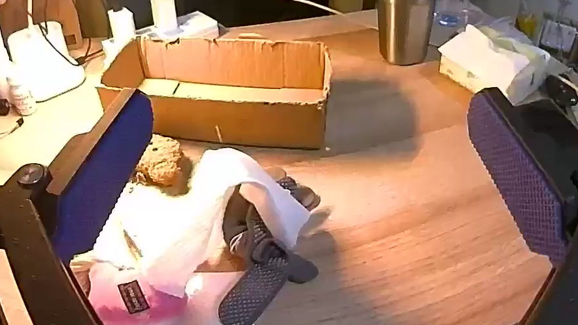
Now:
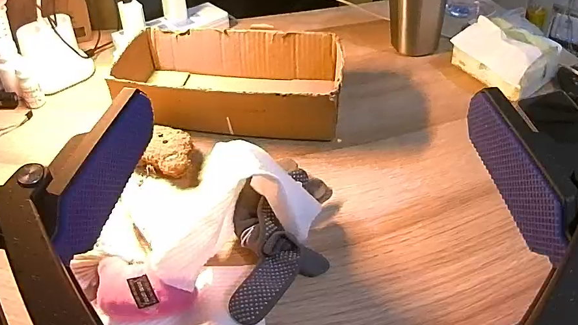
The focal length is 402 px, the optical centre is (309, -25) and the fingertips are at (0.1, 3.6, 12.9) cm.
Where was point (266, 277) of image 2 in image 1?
[255, 283]
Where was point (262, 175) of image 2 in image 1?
[250, 183]
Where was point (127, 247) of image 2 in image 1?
[117, 253]
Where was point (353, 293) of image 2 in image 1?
[342, 299]
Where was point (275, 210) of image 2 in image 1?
[263, 217]
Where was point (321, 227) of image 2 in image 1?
[310, 235]
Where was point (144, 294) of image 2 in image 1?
[134, 299]
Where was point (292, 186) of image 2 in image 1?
[280, 193]
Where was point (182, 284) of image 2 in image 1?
[172, 290]
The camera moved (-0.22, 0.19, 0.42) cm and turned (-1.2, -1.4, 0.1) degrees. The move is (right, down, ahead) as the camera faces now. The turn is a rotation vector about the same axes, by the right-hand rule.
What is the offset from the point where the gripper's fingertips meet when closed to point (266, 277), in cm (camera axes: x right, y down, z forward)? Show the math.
Match in image 1: (255, 283)
Lens distortion: too large to triangulate
Depth by eye ~ 22.8 cm
Right of the camera ~ -3.1 cm
Down from the camera ~ 21.8 cm
Offset = (right, down, depth) - fingertips = (-3.1, 21.8, 22.8) - (0.1, 3.6, 12.9) = (-3.2, 18.2, 9.9) cm
Between the fingers? no
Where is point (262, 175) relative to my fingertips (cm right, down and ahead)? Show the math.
Match in image 1: (250, 183)
Lens distortion: too large to triangulate
Depth by eye ~ 26.1 cm
Right of the camera ~ -3.4 cm
Down from the camera ~ 14.4 cm
Offset = (right, down, depth) - fingertips = (-3.4, 14.4, 26.1) - (0.1, 3.6, 12.9) = (-3.5, 10.8, 13.2) cm
Between the fingers? no
